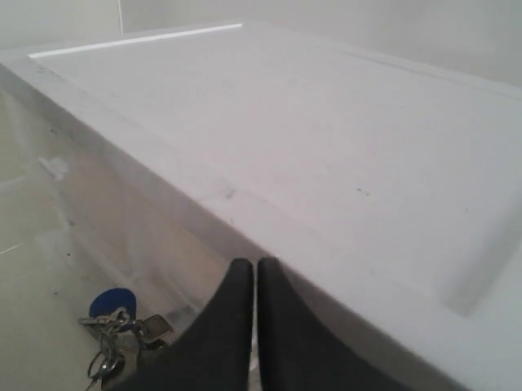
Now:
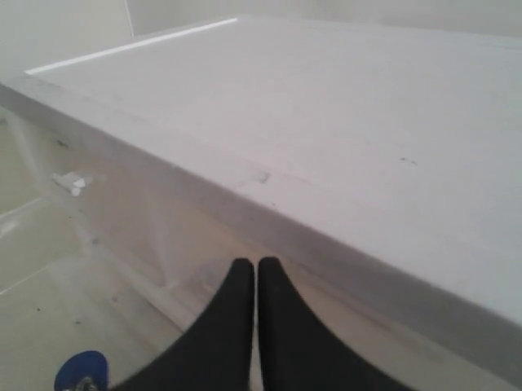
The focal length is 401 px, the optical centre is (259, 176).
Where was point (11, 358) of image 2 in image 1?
out of view
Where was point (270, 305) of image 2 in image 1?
on the gripper
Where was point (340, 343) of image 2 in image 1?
on the gripper
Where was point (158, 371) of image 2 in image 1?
on the gripper
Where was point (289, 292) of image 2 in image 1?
on the gripper
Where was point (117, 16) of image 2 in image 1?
out of view
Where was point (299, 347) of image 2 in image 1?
on the gripper
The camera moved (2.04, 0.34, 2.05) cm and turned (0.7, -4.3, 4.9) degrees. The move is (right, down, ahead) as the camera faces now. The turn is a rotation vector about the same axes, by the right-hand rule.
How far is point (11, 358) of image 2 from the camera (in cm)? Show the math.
Match in image 1: out of view, so can't triangulate
Estimated depth ≈ 35.7 cm
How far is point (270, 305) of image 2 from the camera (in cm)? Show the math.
Match in image 1: it moves with the camera, so can't triangulate
Estimated depth ≈ 8.8 cm
